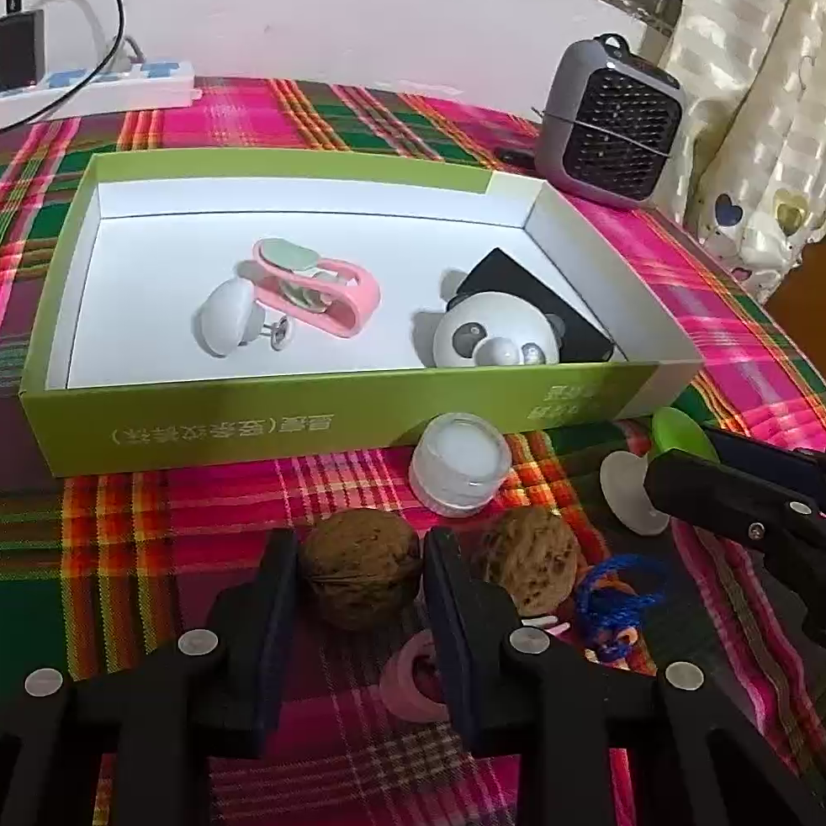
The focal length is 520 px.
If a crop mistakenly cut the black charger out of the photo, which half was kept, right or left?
Right.
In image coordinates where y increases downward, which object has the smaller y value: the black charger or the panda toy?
The black charger.
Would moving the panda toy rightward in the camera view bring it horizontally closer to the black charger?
No.
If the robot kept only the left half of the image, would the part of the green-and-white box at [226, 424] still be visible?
Yes.
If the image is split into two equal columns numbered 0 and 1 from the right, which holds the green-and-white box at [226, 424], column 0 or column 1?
Column 1.
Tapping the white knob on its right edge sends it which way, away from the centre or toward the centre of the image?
Away from the centre.
